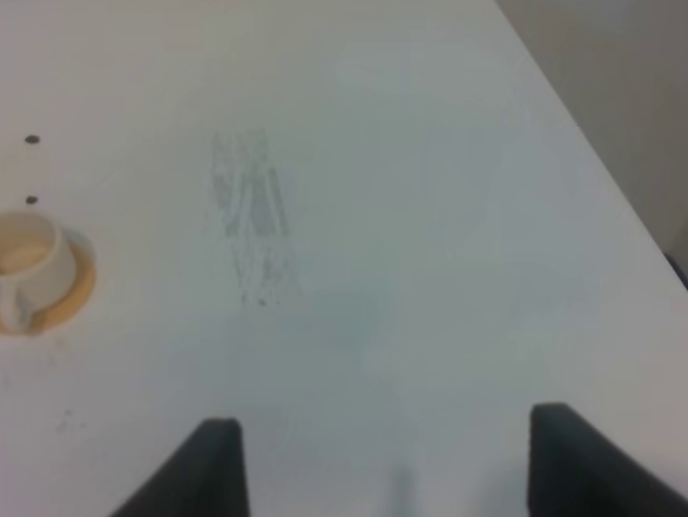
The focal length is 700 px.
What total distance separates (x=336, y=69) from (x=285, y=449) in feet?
1.094

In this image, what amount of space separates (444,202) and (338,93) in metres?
0.140

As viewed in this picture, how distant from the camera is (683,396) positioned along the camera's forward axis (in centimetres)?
38.9

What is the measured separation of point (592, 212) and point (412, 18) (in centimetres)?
26.0

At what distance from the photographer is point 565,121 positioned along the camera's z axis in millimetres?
542

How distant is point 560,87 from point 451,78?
0.302 meters

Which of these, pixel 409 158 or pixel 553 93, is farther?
pixel 553 93

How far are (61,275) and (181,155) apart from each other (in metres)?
0.143

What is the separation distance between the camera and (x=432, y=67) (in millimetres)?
585

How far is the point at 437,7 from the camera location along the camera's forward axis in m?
0.646

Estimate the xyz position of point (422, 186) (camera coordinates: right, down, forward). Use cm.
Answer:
(5.4, -5.0, 49.2)

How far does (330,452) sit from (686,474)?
0.179m

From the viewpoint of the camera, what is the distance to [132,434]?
363mm

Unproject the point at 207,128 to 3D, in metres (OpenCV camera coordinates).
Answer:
(-0.101, -0.096, 0.527)

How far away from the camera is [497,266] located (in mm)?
446

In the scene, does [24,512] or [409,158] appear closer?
[24,512]

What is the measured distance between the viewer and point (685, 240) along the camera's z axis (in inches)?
39.95

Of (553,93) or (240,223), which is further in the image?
(553,93)

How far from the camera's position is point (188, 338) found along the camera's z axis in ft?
1.324

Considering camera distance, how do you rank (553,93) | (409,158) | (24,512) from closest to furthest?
(24,512) < (409,158) < (553,93)

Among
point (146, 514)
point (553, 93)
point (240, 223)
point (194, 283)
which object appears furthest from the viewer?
point (553, 93)

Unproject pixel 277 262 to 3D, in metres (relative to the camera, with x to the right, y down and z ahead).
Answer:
(-0.042, 0.003, 0.444)

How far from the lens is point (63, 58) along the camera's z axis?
1.902 ft
